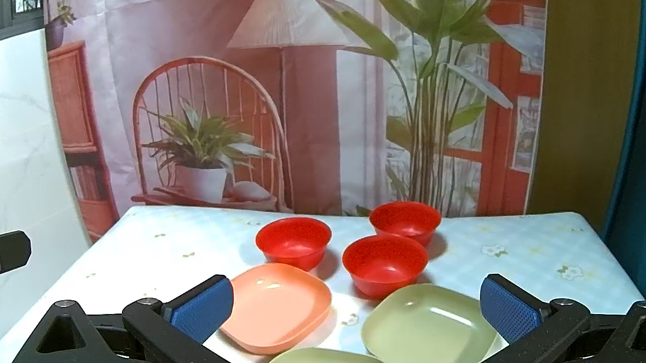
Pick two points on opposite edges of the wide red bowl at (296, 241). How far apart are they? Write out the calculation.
Physical span ≈ 11.2 cm
Edges: (258, 231), (325, 248)
Apparent span = √((325 − 258)² + (248 − 231)²) = 69 px
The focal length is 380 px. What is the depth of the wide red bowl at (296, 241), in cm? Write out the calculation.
Depth = focal length × physical span ÷ apparent span = 380 × 11.2 ÷ 69 = 61.7 cm
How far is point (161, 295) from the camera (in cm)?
51.1
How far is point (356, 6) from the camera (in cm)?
64.6
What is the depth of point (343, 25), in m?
0.664
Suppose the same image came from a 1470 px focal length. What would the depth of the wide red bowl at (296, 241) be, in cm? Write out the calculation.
Depth = focal length × physical span ÷ apparent span = 1470 × 11.2 ÷ 69 = 238.6 cm
